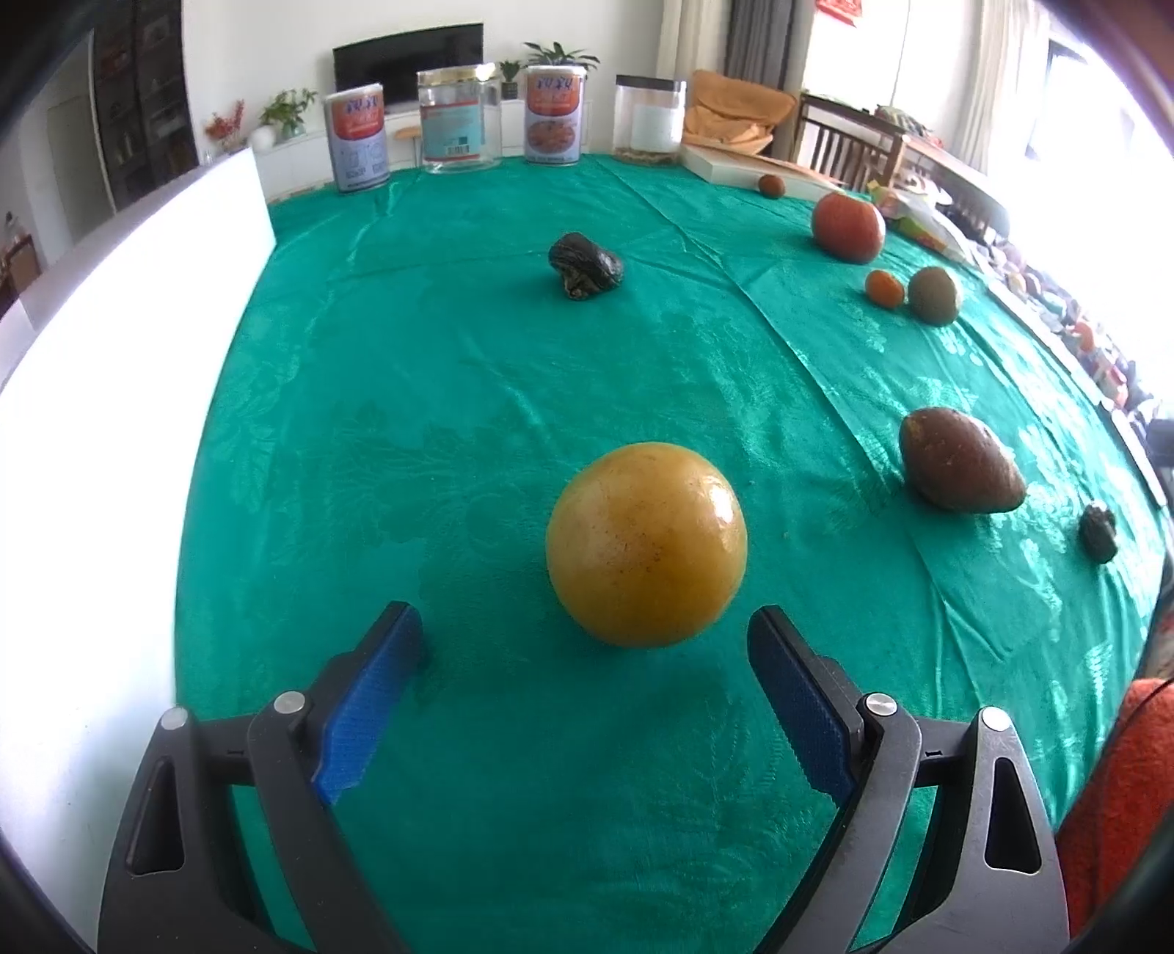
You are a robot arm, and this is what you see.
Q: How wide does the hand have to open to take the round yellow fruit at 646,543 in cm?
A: 4.6
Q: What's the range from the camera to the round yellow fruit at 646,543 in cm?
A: 8.7
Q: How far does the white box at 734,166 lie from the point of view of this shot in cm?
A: 38.9
